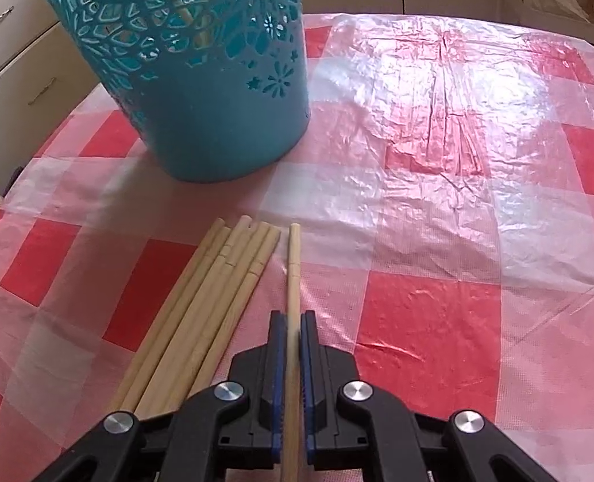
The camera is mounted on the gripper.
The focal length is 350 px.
how far away is point (81, 356) from the camera in this shot
=> 13.9 cm
between point (195, 79) and point (470, 48) which is further from camera
=> Point (470, 48)
Work out how much farther point (277, 2) lies from the camera than point (369, 439) does.
=> 5.4 cm
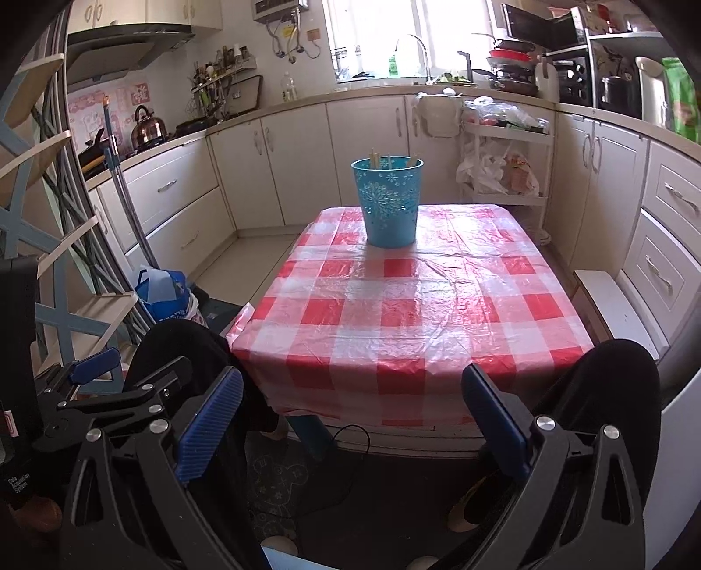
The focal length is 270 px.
how far away is point (290, 86) from the camera in this shot
=> 135.6 cm
between point (447, 120) and point (378, 434) which is further from camera
=> Point (447, 120)
Work out how much farther point (291, 380) lies from the camera than point (179, 493) does.
=> 29.4 cm
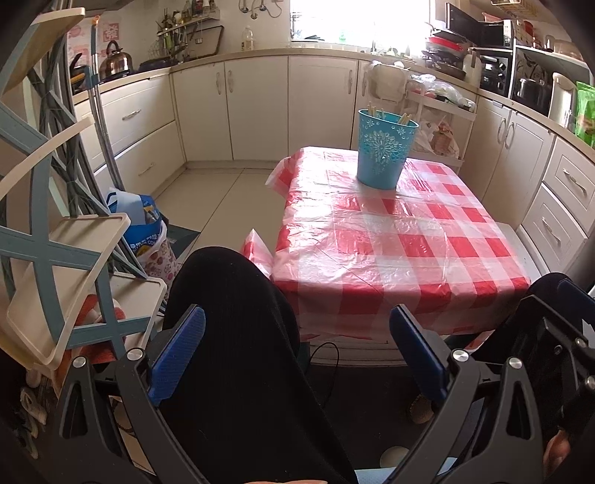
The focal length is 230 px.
how far away is point (449, 183) from the camera in this shot
=> 53.1 cm
between point (322, 202) and point (178, 232) which is further from camera
=> Point (178, 232)
